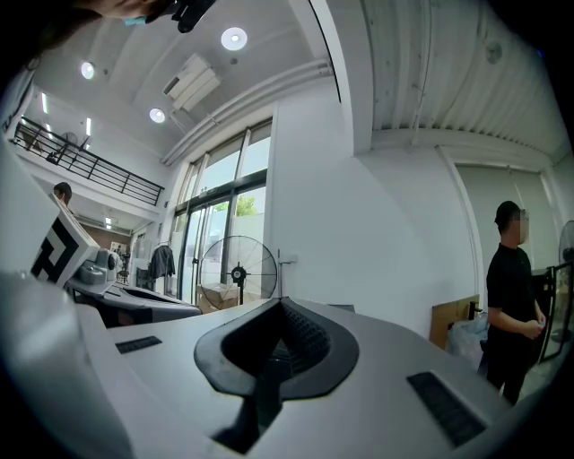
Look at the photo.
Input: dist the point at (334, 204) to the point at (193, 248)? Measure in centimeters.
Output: approximately 269.9 centimeters
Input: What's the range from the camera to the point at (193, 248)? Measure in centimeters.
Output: approximately 244.9 centimeters
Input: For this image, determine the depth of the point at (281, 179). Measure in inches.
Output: approximately 64.7 inches
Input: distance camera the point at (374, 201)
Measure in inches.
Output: approximately 46.1 inches
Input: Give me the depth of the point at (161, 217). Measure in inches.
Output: approximately 117.2 inches
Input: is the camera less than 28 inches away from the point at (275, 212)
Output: no
